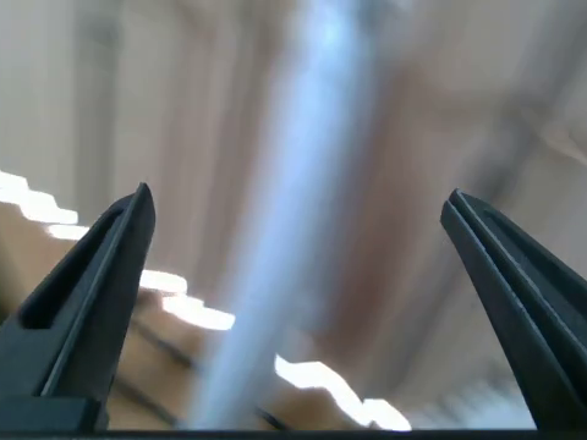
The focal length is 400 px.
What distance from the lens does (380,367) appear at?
1082mm

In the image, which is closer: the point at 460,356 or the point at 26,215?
the point at 460,356

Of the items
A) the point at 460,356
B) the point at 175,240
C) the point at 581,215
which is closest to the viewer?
the point at 581,215

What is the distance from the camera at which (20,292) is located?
3.766 ft

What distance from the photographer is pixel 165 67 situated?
1.002 m

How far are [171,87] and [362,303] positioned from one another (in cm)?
74.8

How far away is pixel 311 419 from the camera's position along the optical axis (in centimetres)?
101.9

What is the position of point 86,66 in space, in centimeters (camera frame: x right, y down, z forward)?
(-58.6, -43.4, 109.1)

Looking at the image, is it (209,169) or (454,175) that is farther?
(209,169)

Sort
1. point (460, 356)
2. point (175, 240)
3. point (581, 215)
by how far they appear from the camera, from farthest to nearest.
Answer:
point (175, 240) → point (460, 356) → point (581, 215)

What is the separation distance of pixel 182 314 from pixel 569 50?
1.082 m

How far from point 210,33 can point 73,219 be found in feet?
2.794

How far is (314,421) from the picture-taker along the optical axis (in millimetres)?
1030

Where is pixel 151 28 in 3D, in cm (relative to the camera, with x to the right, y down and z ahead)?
(-35.3, -47.4, 96.5)

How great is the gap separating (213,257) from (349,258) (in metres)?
0.428

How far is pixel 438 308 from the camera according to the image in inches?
37.38

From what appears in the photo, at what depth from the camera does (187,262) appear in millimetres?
1234

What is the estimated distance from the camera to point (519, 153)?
2.512 ft

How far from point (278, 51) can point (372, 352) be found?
0.794 meters

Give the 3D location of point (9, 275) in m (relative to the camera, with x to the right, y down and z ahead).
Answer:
(-0.888, 0.174, 1.188)

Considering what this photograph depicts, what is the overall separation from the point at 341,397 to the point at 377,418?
0.341 feet

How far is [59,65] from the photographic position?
1129 mm

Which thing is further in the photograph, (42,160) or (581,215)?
(42,160)
